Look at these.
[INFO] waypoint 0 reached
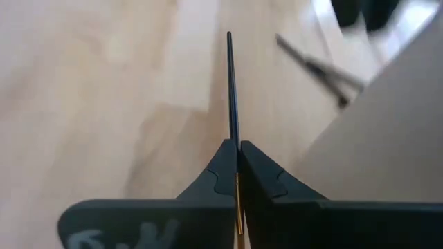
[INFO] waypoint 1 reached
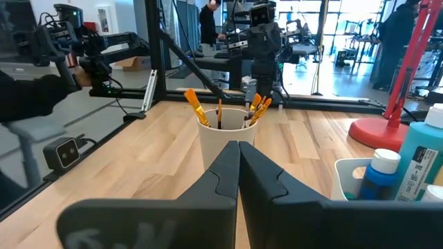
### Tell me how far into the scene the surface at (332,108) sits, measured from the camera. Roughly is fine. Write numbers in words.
seven hundred sixteen millimetres

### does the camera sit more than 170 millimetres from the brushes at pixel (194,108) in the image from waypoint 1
yes

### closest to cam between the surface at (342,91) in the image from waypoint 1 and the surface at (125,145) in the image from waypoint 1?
the surface at (125,145) in the image from waypoint 1

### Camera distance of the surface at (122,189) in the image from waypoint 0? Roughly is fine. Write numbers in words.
one hundred thirty-four millimetres

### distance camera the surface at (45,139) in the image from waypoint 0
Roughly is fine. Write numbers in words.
one hundred thirty-eight millimetres

